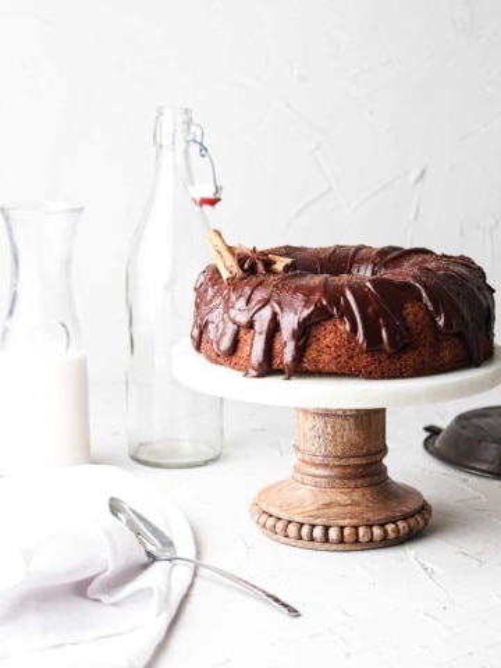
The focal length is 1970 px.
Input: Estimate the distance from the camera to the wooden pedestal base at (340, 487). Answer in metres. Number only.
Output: 1.53
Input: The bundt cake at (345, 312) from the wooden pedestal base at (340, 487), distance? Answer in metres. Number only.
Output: 0.16
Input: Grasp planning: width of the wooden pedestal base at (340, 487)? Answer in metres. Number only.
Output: 0.13
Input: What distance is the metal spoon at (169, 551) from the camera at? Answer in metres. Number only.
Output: 1.44
